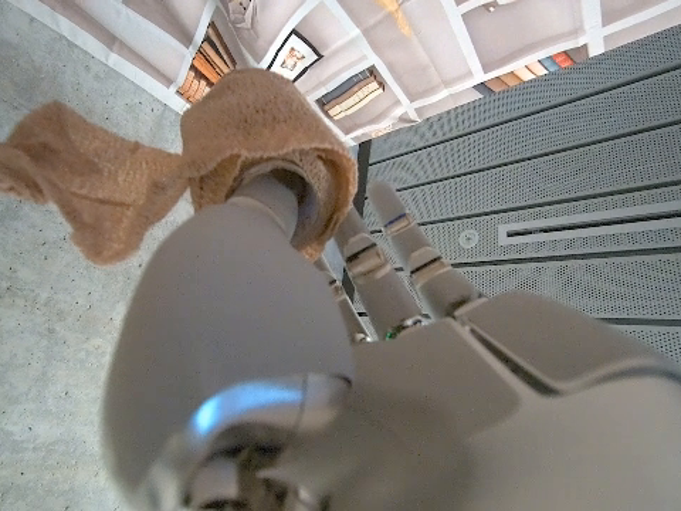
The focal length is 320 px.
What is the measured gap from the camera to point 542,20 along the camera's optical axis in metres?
0.572

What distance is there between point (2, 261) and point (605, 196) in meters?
1.726

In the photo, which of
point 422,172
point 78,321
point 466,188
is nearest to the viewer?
point 78,321

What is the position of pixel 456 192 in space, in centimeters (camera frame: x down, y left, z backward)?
(-26.1, -51.1, -149.5)

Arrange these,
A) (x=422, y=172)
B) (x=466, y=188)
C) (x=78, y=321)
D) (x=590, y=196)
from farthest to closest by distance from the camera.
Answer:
(x=422, y=172), (x=466, y=188), (x=590, y=196), (x=78, y=321)

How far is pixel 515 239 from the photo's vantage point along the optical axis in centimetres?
128.7

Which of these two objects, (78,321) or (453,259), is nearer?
(78,321)

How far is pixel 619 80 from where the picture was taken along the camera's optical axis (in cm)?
129.8

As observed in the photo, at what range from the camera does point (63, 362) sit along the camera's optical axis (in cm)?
66.7

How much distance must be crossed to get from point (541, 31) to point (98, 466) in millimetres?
1255

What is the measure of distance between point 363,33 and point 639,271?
3.497 feet

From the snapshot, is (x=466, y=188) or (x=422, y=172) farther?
(x=422, y=172)

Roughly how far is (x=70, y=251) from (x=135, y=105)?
42.1cm

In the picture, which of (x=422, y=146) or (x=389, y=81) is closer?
(x=389, y=81)

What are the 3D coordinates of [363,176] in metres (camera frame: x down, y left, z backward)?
(-0.411, -0.122, -1.829)

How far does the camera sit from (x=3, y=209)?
605 millimetres

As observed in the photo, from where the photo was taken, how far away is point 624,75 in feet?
4.244

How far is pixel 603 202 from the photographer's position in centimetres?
118.3

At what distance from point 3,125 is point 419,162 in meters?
1.550

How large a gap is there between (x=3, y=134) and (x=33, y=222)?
0.179 m

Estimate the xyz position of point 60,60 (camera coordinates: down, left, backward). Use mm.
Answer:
(-439, 686, -712)

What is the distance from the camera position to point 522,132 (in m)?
1.427

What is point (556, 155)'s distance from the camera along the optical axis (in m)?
1.320
